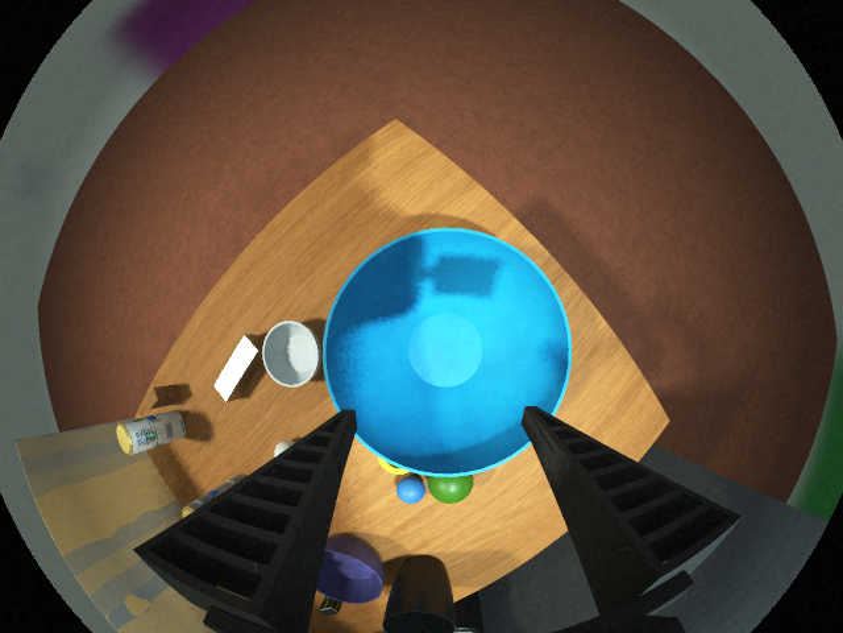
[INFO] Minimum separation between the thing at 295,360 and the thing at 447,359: 6 centimeters
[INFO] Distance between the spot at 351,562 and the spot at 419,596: 15 centimeters
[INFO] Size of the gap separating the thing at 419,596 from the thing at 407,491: 11 centimeters
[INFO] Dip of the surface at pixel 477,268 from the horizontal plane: 59 degrees
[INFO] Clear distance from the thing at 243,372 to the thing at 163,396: 13 centimeters
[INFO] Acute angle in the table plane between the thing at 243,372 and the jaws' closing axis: 50 degrees
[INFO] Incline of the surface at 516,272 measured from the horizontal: 73 degrees
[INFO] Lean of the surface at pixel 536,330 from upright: 28 degrees
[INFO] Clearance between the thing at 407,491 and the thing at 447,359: 8 centimeters
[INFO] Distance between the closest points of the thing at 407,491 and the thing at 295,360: 17 centimeters
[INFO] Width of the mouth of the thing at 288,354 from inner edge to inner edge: 8 centimeters
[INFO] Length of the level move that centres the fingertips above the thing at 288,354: 18 centimeters
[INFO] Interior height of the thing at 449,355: 10 centimeters
